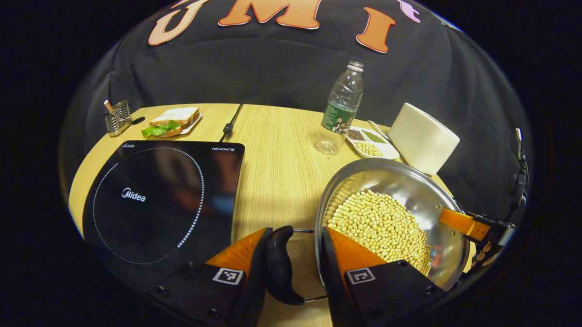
Who is nearer to the camera, the pot handle at (279, 264) or the spot at (369, 154)?
Answer: When the pot handle at (279, 264) and the spot at (369, 154) are compared by distance to the camera, the closer is the pot handle at (279, 264).
How far away from the viewer does the spot at (400, 227) sit? [cm]
Answer: The range from the camera to the spot at (400, 227) is 17.8 centimeters.
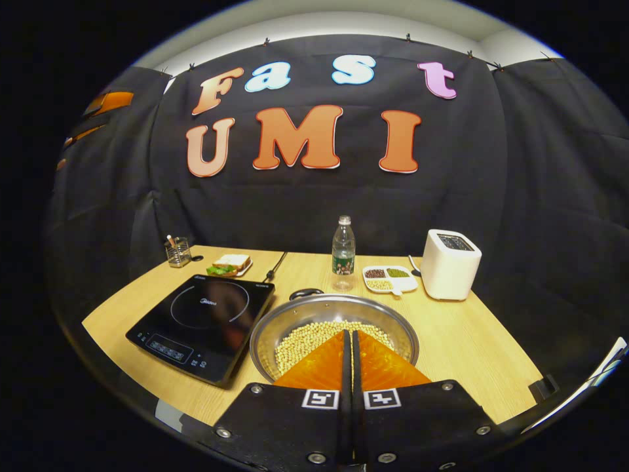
Who is nearer to the camera, the induction cooktop at (204, 324) or the spot at (182, 243)?
Answer: When the induction cooktop at (204, 324) and the spot at (182, 243) are compared by distance to the camera, the closer is the induction cooktop at (204, 324).
How far away from the viewer does the spot at (223, 207) sit? [cm]
Answer: The range from the camera to the spot at (223, 207) is 90.4 centimeters.
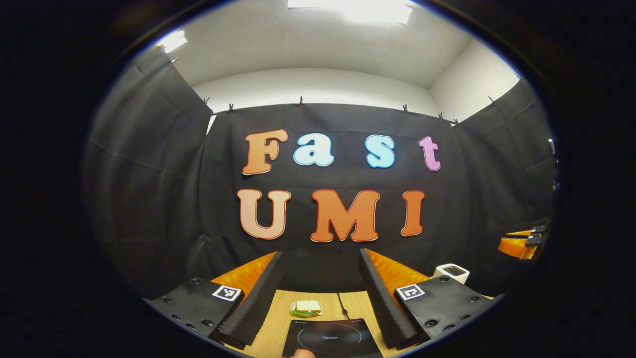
Who is nearer to the camera, the spot at (237, 91) or the spot at (385, 148)?
Answer: When the spot at (237, 91) and the spot at (385, 148) are compared by distance to the camera, the closer is the spot at (385, 148).
How far away from the viewer does the spot at (302, 204) sit? [cm]
Answer: The range from the camera to the spot at (302, 204) is 81.2 centimeters.
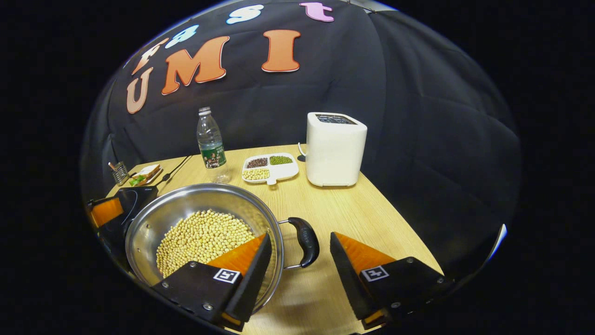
Who is nearer to the camera, the spot at (247, 82) or the pot at (195, 204)?
Answer: When the spot at (247, 82) and the pot at (195, 204) are compared by distance to the camera, the closer is the pot at (195, 204).
How far away from the viewer does the spot at (350, 146) sit? [cm]
Answer: The range from the camera to the spot at (350, 146) is 28.9 centimeters.
